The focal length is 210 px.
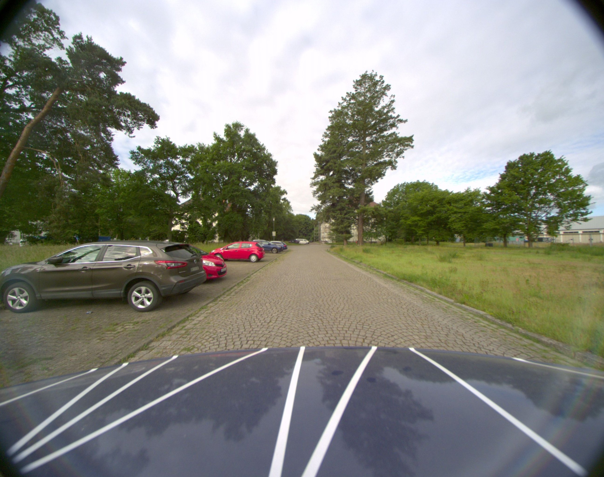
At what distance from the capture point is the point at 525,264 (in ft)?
41.5

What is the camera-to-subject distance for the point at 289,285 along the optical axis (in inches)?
299

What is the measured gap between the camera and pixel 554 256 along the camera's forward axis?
56.2ft

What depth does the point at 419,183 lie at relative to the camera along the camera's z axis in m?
57.7

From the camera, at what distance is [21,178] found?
1881 cm

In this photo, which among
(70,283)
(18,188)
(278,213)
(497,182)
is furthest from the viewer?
(278,213)

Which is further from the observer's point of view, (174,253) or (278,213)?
(278,213)

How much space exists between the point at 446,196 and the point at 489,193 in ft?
26.5

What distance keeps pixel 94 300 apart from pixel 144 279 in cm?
117

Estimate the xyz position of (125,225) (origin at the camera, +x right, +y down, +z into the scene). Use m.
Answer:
(-37.89, -3.32, 45.12)

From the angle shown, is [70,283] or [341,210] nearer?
[70,283]

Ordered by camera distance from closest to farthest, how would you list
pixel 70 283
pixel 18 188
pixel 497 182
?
pixel 70 283 < pixel 18 188 < pixel 497 182

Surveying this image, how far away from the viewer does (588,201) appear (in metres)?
20.9

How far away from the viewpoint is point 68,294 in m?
4.55

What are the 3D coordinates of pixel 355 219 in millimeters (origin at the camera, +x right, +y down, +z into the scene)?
(10270, -4127, 41638)

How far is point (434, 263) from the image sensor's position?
13.1m

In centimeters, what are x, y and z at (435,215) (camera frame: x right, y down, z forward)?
(2309, -448, 3695)

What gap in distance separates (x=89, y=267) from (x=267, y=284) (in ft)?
15.8

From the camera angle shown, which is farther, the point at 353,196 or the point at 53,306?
the point at 353,196

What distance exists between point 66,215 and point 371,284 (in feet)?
88.0

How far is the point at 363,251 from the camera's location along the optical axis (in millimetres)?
20753

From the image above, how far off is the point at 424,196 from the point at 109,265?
47.5 meters

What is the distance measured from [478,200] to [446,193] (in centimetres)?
597
